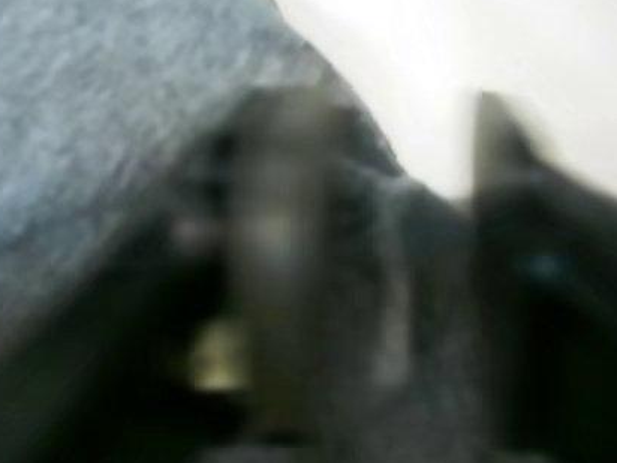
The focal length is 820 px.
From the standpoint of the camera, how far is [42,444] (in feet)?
0.215

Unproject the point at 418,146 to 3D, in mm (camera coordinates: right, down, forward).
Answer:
(18, -14, 129)

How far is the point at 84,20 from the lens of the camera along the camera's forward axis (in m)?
0.126

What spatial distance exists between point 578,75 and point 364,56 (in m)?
0.034

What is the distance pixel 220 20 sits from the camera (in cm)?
12.3

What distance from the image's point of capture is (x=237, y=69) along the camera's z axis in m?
0.123

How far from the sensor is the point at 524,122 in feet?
0.415

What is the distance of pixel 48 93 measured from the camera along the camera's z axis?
128 millimetres

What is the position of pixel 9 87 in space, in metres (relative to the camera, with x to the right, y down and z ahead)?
(-0.045, -0.022, 0.129)

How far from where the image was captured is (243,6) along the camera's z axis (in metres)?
0.125

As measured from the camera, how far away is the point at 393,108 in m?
0.130

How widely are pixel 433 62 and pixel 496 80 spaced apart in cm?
1.0

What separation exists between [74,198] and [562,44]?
0.257 feet

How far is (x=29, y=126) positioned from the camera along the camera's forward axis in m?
0.129

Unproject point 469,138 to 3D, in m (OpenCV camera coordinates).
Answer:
(0.026, -0.015, 0.127)
